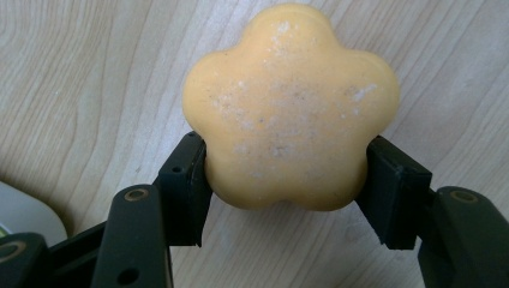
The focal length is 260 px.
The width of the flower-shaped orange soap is 5 cm.
